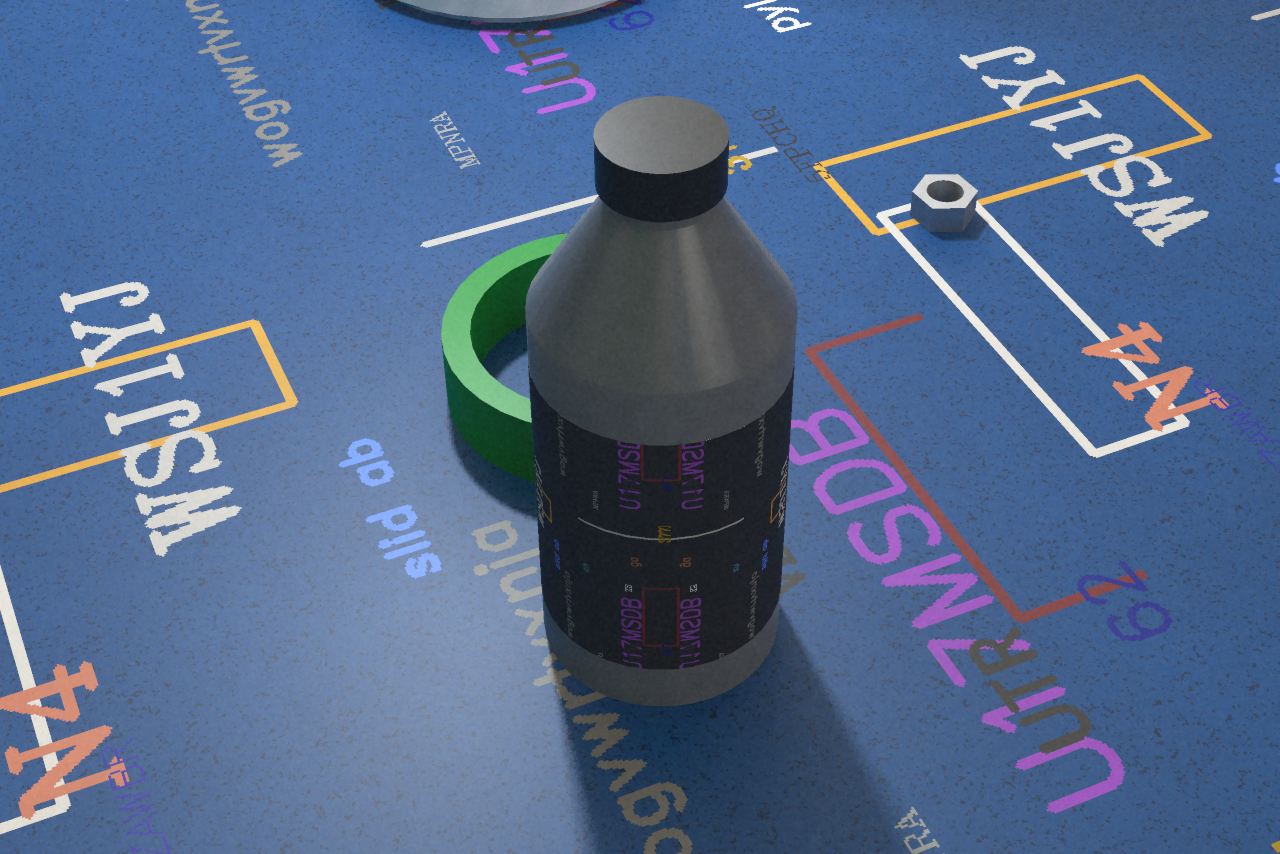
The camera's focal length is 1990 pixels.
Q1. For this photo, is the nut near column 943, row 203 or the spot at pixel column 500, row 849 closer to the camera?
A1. The spot at pixel column 500, row 849.

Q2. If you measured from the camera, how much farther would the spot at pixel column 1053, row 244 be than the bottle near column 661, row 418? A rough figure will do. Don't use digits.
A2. Eight inches.

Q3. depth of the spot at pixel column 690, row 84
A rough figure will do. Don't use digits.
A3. Twenty-nine inches.

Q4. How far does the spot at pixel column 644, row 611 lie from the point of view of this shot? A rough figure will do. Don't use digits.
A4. Twenty inches.

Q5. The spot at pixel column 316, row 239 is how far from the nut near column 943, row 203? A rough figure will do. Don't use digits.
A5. Eight inches.

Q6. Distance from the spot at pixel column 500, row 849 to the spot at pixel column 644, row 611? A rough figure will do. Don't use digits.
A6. Three inches.

